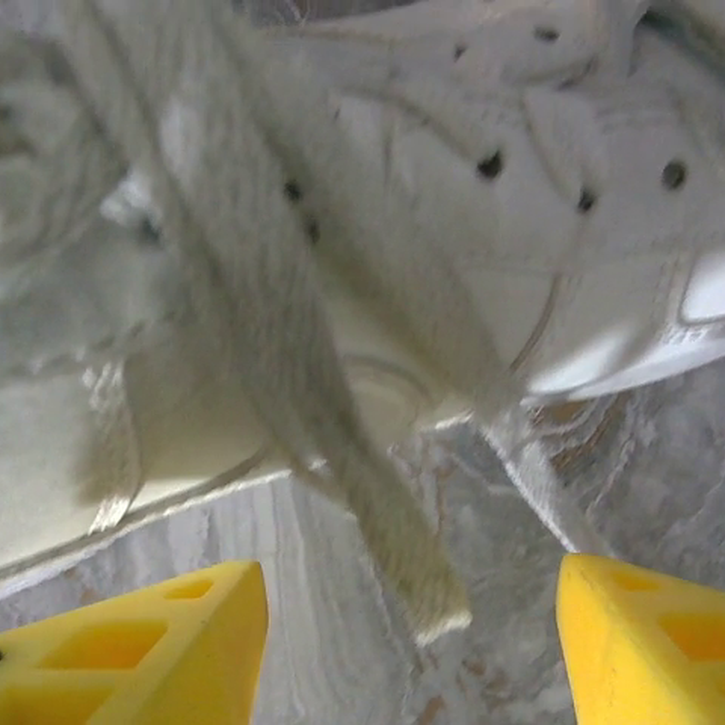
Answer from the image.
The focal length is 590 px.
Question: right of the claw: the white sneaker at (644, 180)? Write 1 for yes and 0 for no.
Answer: 1

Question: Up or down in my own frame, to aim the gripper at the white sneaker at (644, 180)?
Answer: up

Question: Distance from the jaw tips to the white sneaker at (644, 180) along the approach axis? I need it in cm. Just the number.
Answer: 0.9

